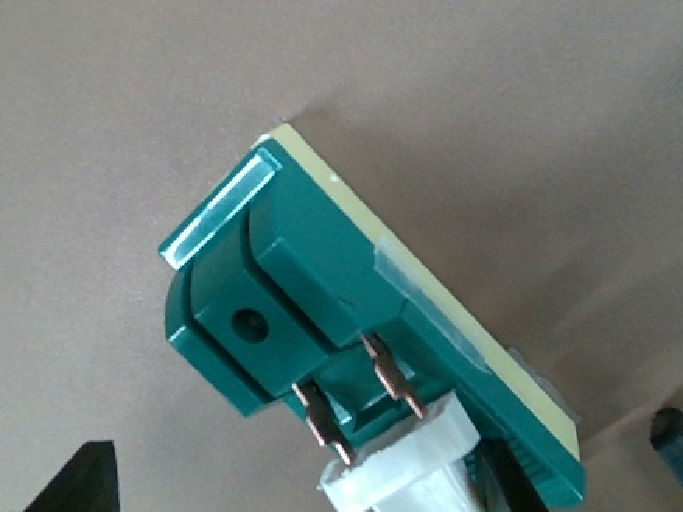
Q: Depth of pixel x=189, y=133 from the viewer? Report lengths in centimeters. Format: JSON
A: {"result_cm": 16.7}
Q: Checking: how far is the toggle at pixel x=414, y=489 from my camera right now? Report lengths in centimeters. Format: JSON
A: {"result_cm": 14.0}
Q: Compute the depth of pixel x=16, y=380 in camera coordinates. Report lengths in centimeters. Format: JSON
A: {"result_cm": 21.8}
